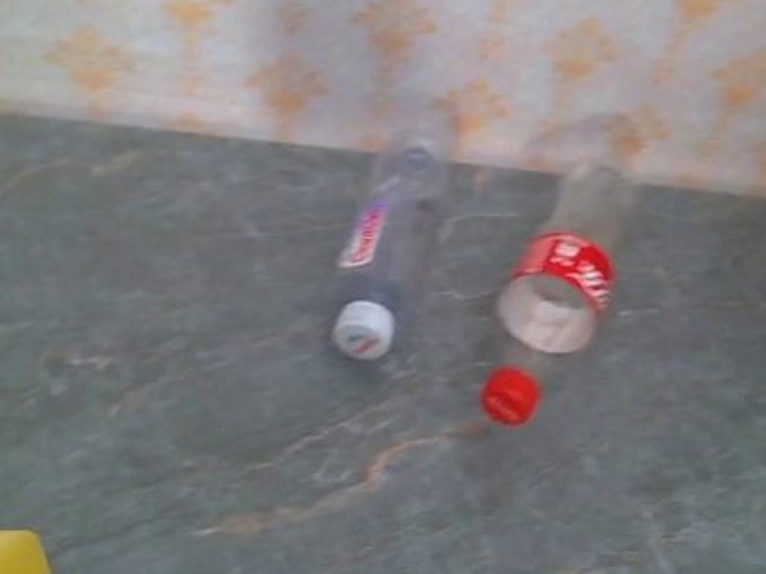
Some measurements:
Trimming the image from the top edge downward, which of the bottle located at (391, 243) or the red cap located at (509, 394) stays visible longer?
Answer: the red cap
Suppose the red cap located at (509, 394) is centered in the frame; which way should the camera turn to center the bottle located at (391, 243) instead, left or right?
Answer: left
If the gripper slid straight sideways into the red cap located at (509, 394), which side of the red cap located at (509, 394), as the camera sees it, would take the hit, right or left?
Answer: left
